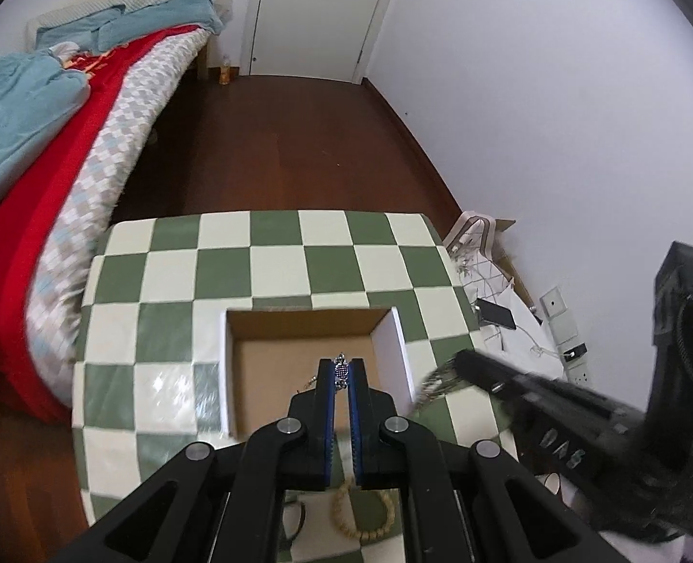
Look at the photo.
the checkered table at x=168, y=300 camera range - 325 mm
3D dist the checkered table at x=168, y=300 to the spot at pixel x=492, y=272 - 917 mm
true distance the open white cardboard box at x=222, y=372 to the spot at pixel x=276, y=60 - 2268 mm
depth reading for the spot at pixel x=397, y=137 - 1628 mm
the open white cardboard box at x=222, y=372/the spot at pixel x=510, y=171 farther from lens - the spot at pixel x=510, y=171
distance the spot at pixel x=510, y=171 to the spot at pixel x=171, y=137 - 1526 mm
